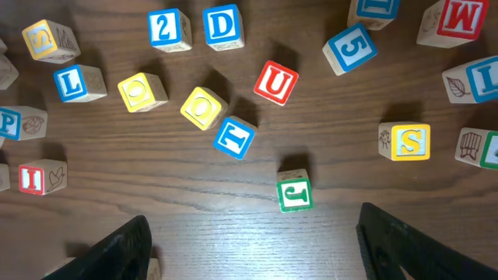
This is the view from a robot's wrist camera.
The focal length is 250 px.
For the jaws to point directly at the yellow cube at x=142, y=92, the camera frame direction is up.
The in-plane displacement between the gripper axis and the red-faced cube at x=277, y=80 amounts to 2.5 centimetres to the right and 2.7 centimetres up.
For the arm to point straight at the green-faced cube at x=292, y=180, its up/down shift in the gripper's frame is 5.6 centimetres down.
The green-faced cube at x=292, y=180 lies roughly 13.8 centimetres from the fingertips.
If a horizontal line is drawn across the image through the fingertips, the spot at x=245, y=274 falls below it.
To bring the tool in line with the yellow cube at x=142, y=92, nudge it left.
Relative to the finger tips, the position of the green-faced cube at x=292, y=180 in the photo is higher.
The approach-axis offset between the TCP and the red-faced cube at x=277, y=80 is 14.5 centimetres.
